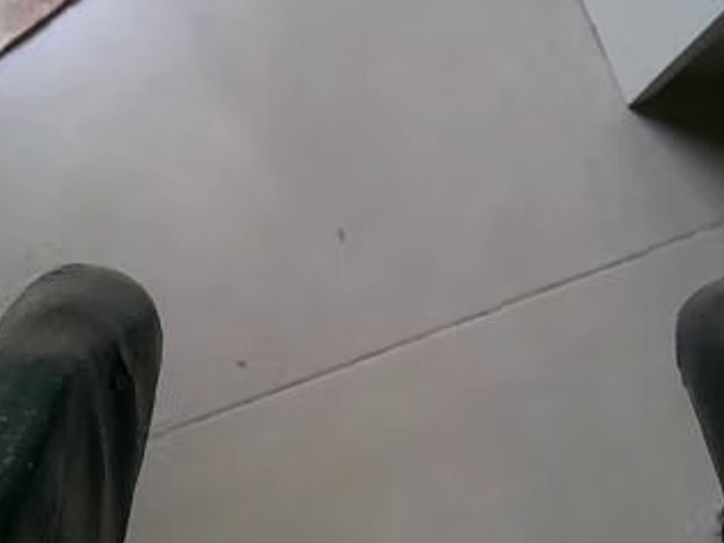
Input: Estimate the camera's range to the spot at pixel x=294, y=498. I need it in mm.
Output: 678 mm.
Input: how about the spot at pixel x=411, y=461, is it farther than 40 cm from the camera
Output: Yes.
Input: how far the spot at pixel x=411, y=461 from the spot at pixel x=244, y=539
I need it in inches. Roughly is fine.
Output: 5 in.
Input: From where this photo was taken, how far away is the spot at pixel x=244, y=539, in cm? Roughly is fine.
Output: 68 cm.
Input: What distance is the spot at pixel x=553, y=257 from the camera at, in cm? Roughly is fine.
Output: 69 cm.
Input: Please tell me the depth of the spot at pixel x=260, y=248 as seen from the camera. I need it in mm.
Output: 698 mm.
